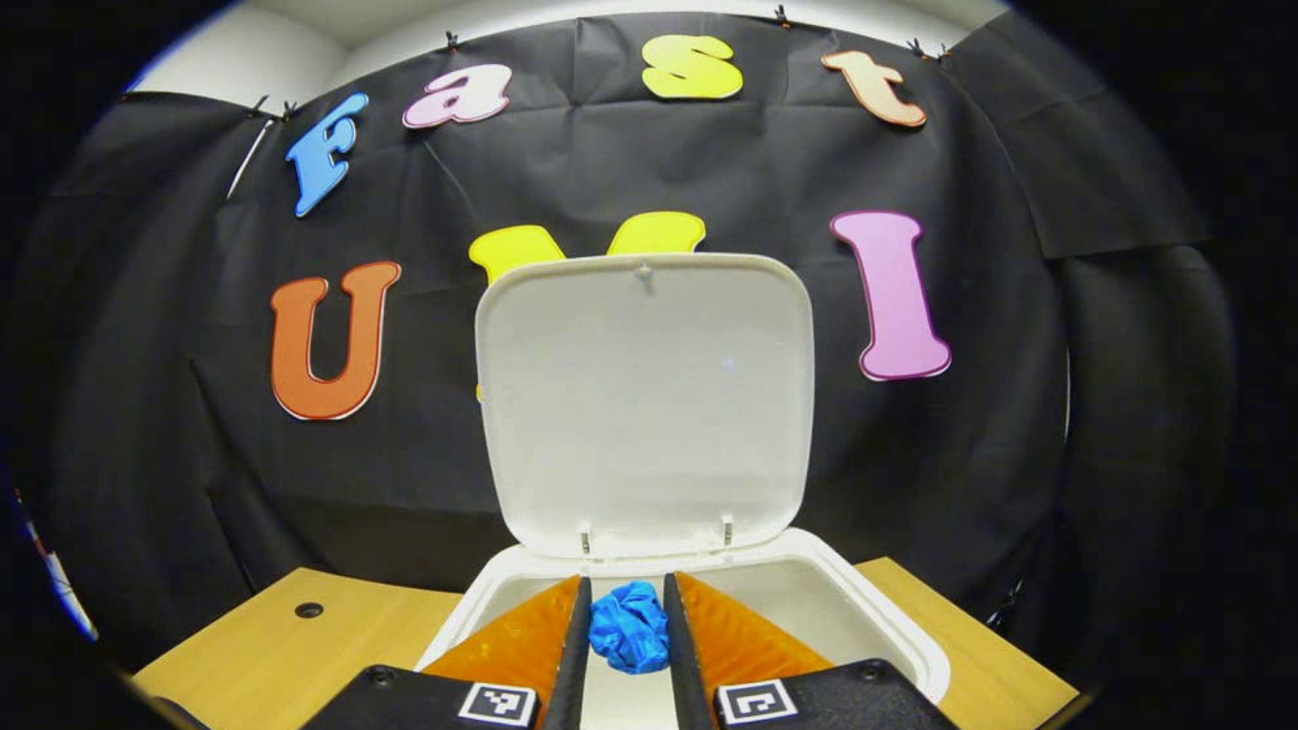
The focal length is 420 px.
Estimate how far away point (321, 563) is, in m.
0.544
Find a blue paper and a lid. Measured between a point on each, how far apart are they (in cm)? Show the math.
Blue paper: pixel (630, 620), depth ≈ 12.1 cm
Lid: pixel (641, 346), depth ≈ 22.1 cm
Offset in the image plane ≈ 11.7 cm
Depth offset = 22.1 − 12.1 = 10.0 cm
Straight-line distance = √(offset in the image plane² + depth offset²) = √(11.7² + 10.0²) = 15.4 cm
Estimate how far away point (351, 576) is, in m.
0.547
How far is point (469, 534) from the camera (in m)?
0.539
